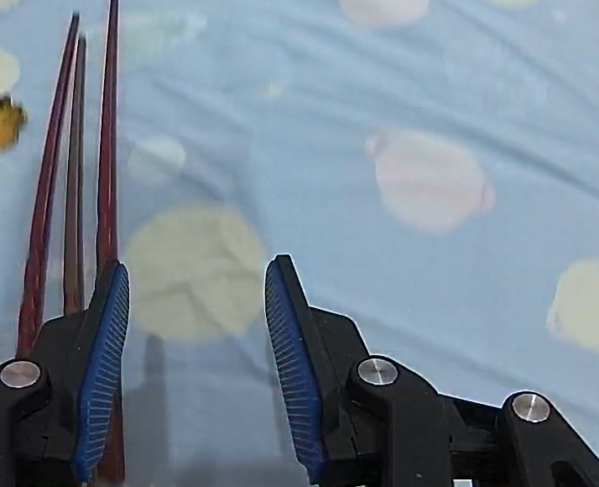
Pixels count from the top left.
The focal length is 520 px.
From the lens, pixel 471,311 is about 171 mm away.
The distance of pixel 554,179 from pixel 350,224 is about 89 mm.
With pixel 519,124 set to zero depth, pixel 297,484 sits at -60 mm.
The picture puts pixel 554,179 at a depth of 194 mm.
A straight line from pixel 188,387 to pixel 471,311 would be 96 mm long.
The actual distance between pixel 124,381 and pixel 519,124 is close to 183 mm.
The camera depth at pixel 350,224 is 186 mm.
